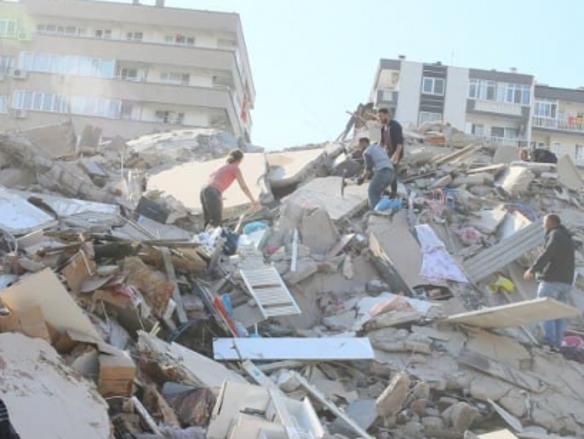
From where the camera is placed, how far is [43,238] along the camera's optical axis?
8223mm

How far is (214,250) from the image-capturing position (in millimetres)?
9422

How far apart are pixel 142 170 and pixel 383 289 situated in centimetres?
572

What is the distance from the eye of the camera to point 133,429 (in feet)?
18.4

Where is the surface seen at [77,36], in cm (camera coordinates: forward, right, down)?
(4698, -1056, -897)

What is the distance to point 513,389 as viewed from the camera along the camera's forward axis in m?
8.42

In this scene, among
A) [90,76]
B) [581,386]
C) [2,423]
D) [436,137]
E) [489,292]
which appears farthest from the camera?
[90,76]

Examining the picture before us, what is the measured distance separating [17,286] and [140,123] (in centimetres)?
4047

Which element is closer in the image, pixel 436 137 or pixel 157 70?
pixel 436 137

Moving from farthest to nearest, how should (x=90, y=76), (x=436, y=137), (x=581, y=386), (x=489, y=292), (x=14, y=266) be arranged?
(x=90, y=76) > (x=436, y=137) > (x=489, y=292) > (x=581, y=386) > (x=14, y=266)

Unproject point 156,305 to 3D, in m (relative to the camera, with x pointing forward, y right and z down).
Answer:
(7.81, -1.14, 0.73)

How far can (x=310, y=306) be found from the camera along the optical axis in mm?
9528

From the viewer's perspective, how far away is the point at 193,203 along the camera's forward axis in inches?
478

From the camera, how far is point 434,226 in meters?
11.5

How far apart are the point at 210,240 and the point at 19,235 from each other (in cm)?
193

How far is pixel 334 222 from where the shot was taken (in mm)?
11052

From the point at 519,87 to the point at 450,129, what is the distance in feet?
127

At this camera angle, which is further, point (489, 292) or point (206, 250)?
point (489, 292)

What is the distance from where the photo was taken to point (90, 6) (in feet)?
152

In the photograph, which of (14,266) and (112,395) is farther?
(14,266)

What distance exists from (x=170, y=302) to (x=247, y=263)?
1644 mm

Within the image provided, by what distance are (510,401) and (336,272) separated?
8.38 ft

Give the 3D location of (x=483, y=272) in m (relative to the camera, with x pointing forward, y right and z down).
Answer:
(10.72, 2.24, 0.62)
